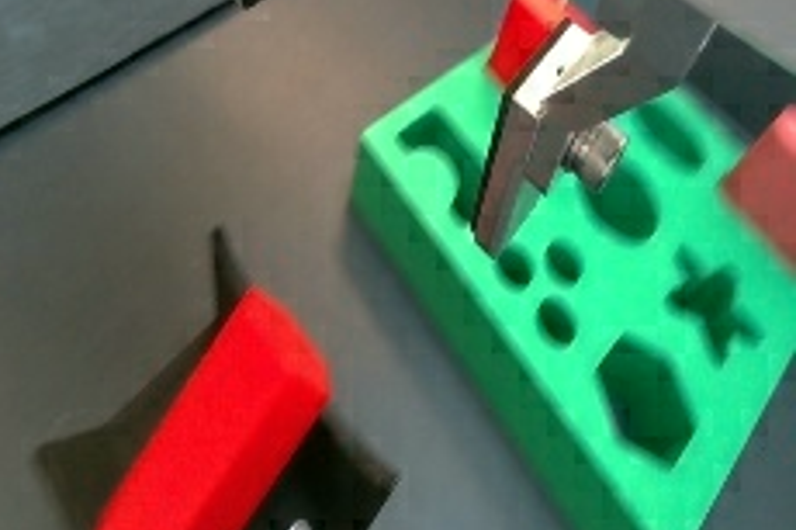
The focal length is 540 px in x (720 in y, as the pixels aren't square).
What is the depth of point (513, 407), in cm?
29.9
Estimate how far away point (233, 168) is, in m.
0.368
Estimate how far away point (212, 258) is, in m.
0.267
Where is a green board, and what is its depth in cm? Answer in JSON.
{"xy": [635, 337], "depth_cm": 29.6}
